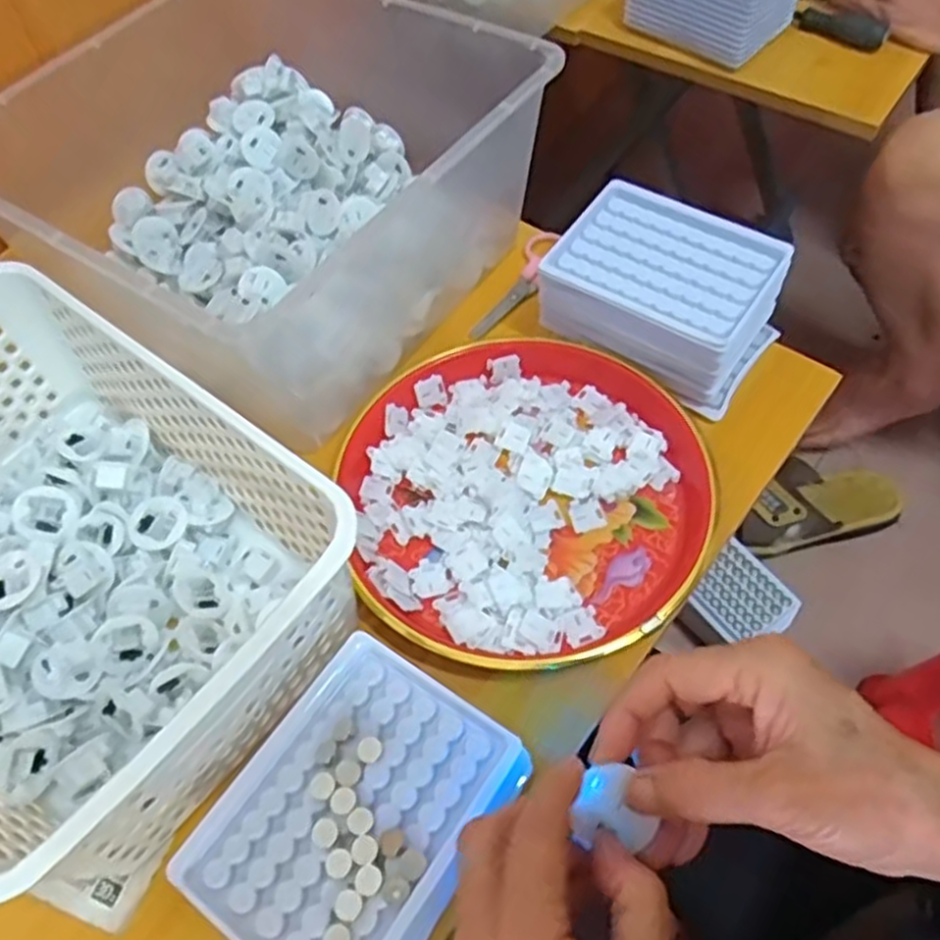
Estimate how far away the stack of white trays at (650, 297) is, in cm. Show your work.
Edge pixels: (553, 246), (751, 354)
True size ≈ 15.0 cm
Apparent size = √((751 − 553)² + (354 − 246)²) = 226 px
Focal length ≈ 780 px
Distance from the camera = focal length × true size ÷ apparent size = 780 × 15.0 ÷ 226 = 51.8 cm
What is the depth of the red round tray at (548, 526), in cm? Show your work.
Edge pixels: (339, 485), (715, 485)
True size ≈ 22.7 cm
Apparent size = 715 − 339 = 376 px
Distance from the camera = focal length × true size ÷ apparent size = 780 × 22.7 ÷ 376 = 47.1 cm
